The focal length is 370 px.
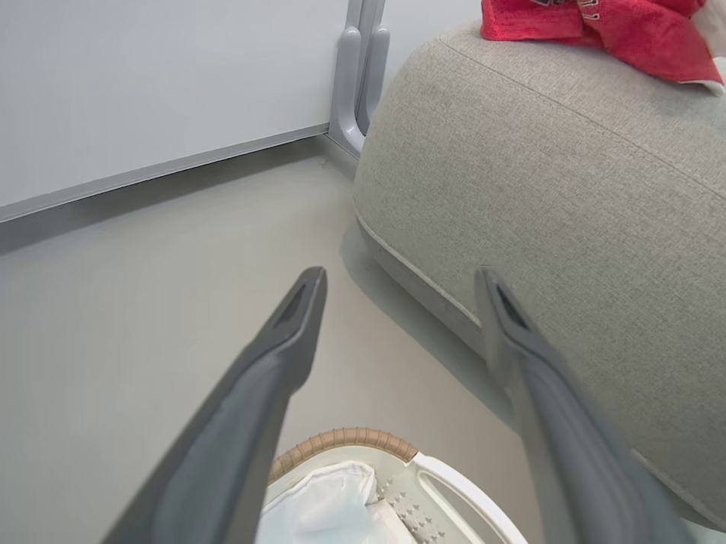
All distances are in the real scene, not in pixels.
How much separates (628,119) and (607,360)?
0.193 m

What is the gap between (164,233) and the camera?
52.5 cm

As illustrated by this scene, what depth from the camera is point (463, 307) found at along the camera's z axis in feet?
1.273

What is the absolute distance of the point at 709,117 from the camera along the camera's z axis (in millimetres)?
254

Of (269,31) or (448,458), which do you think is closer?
(448,458)

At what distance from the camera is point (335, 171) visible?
27.66 inches

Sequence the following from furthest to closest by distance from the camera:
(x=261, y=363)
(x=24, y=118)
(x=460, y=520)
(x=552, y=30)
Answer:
(x=24, y=118) > (x=552, y=30) > (x=460, y=520) > (x=261, y=363)

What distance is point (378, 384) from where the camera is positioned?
17.39 inches

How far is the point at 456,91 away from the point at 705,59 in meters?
0.195

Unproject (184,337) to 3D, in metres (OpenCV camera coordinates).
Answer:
(-0.203, 0.074, 0.433)

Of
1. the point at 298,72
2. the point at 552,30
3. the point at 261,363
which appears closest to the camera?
the point at 261,363

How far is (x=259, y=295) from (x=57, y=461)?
250 mm

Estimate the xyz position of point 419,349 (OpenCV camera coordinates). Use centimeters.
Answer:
(7.5, 10.1, 48.3)

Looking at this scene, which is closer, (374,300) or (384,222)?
(384,222)

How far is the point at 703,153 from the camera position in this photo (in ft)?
0.772

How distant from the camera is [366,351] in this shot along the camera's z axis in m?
0.466

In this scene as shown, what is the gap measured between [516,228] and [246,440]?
11.36 inches

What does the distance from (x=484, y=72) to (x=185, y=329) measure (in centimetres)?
41.3

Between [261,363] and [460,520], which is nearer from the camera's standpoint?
[261,363]

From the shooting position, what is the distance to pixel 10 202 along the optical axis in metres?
0.411

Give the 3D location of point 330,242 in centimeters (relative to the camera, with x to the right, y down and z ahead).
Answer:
(-5.0, -4.6, 57.5)

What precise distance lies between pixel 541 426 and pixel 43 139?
20.53 inches

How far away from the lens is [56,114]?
385 mm
